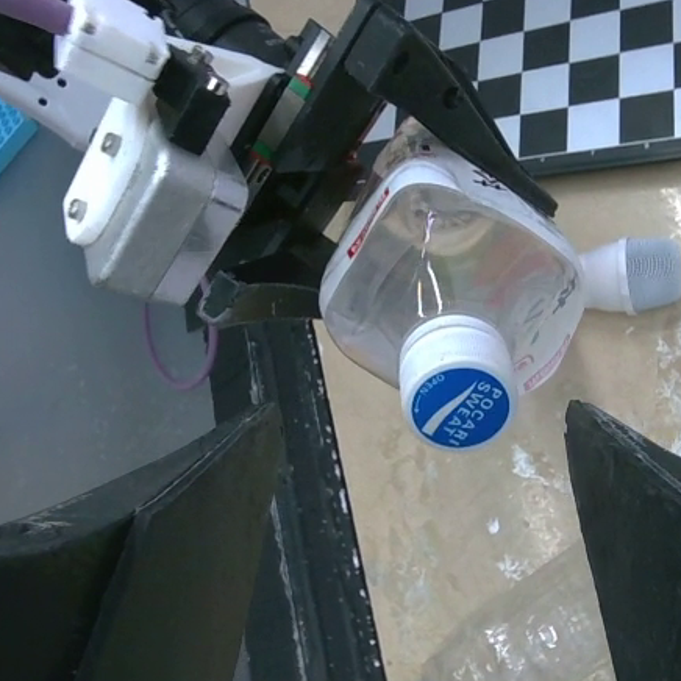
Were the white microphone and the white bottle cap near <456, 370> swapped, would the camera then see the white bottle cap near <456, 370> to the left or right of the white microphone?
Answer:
right
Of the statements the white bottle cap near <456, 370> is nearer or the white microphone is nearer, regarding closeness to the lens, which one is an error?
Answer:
the white microphone is nearer
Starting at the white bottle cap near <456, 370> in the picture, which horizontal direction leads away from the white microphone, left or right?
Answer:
left
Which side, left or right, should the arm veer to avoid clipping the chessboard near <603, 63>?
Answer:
left
